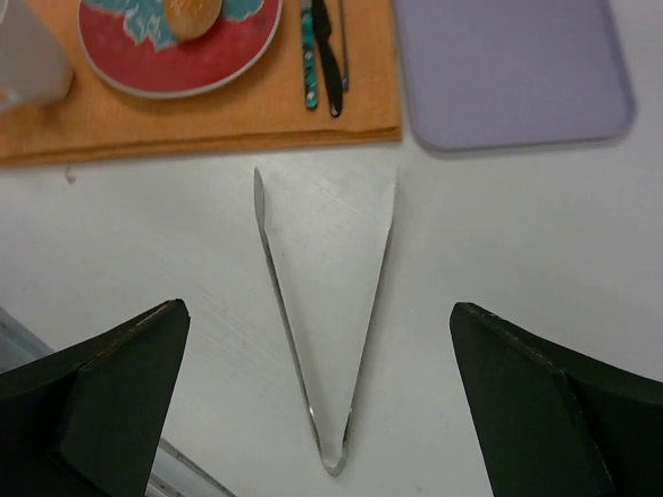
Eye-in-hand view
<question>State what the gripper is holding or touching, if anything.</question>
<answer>The gripper isn't holding anything; its jaws are open and empty.</answer>
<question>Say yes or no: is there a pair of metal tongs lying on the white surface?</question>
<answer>Yes, a pair of metal tongs is lying on the white surface.</answer>
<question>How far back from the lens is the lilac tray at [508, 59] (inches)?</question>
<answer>Looks like 17.5 inches.</answer>
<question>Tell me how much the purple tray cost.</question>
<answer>Can't tell from the photo.</answer>
